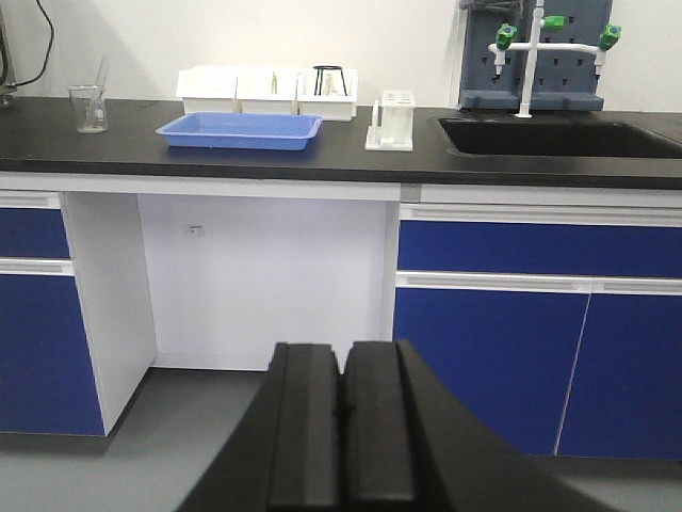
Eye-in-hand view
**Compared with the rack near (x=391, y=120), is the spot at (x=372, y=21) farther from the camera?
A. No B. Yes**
B

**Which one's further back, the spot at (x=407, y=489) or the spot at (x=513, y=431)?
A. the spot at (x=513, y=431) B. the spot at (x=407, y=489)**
A

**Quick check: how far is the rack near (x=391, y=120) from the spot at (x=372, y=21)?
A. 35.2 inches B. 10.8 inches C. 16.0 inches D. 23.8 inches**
D

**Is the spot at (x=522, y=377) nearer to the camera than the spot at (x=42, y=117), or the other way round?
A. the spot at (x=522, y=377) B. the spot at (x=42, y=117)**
A

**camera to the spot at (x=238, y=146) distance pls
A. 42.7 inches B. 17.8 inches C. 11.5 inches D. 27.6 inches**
A

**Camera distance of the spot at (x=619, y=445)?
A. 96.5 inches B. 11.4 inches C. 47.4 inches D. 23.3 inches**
C

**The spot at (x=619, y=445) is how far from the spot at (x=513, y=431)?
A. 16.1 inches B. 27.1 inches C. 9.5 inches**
C

